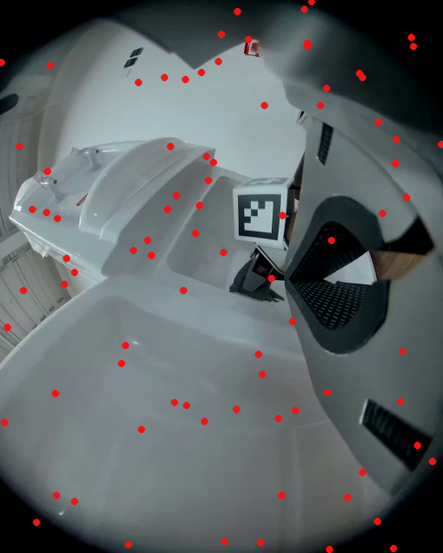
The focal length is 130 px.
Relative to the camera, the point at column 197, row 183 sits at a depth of 7.4 inches.
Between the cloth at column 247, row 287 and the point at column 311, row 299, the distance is 7.3 inches.
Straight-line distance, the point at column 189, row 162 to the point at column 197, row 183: 1.5 inches.
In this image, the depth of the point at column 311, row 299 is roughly 2.9 inches.
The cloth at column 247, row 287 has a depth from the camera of 10.1 inches.
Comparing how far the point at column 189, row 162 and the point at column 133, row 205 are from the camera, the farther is the point at column 189, row 162.
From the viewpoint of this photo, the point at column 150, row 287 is 4.0 inches away.
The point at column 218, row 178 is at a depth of 8.7 inches.
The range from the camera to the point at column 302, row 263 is 3.1 inches.
